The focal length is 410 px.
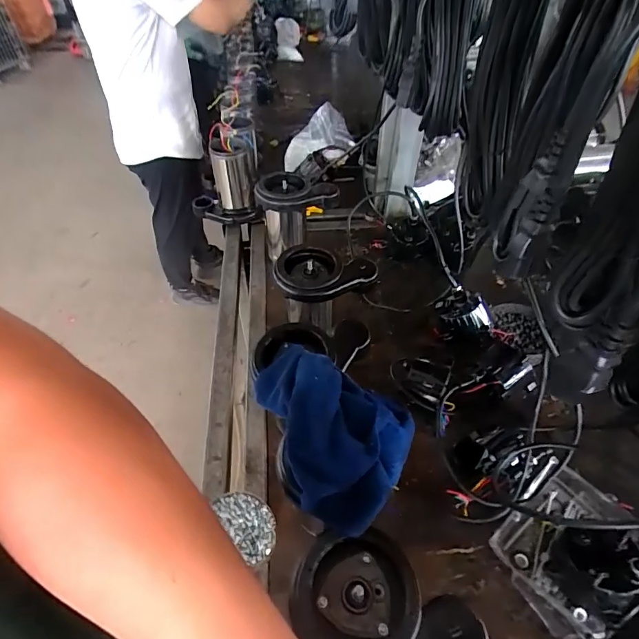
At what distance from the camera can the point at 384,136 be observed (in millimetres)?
941

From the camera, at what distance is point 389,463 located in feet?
1.37

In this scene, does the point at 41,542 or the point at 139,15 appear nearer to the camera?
the point at 41,542

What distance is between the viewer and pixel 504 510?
55.3cm

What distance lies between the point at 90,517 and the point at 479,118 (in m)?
0.51

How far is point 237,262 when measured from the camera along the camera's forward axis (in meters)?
0.95

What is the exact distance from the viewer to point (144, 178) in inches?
55.45

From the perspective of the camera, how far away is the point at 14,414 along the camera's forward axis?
20.1 cm

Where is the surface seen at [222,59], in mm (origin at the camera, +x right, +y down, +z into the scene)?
(-351, -936, 1469)

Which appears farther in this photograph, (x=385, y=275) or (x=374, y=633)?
(x=385, y=275)

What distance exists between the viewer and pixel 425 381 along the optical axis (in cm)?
64.9

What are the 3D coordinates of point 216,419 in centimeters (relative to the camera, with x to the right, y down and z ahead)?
(-17.3, 16.8, 68.5)

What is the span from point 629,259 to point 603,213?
0.146 ft

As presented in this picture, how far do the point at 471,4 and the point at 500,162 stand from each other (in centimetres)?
24.8

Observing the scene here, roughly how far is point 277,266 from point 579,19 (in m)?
0.48

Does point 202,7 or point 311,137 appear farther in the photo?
point 311,137

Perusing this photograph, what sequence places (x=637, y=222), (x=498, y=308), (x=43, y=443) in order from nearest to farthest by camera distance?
(x=43, y=443) → (x=637, y=222) → (x=498, y=308)

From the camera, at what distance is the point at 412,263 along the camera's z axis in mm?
954

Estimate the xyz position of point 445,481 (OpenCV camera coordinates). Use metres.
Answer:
(0.185, 0.239, 0.601)

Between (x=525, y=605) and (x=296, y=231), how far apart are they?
0.86 m

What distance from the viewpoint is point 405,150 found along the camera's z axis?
885 millimetres

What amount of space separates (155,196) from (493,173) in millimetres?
1265

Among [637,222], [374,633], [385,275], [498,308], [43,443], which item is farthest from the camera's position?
[385,275]
